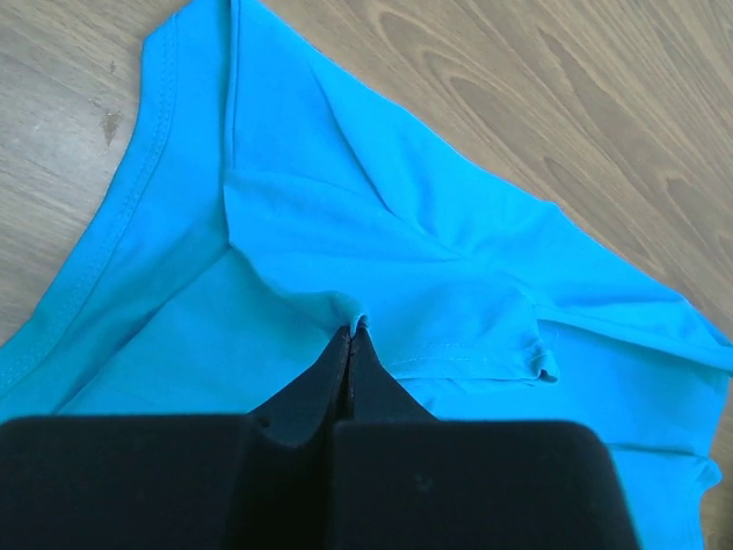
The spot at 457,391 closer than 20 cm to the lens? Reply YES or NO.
NO
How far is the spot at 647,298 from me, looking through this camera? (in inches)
14.6 in
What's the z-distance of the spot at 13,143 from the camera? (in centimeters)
18.4 cm
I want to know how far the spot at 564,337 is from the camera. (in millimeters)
342 mm
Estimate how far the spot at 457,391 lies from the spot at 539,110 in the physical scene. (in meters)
0.204 m
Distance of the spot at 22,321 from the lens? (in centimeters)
18.9 cm
